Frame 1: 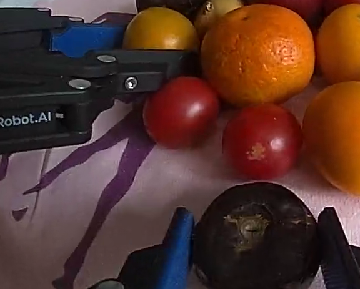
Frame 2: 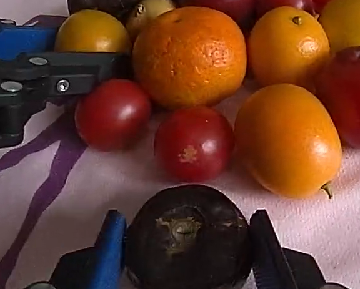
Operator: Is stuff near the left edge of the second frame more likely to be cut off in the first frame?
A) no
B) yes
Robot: A
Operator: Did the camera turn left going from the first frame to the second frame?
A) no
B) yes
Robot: A
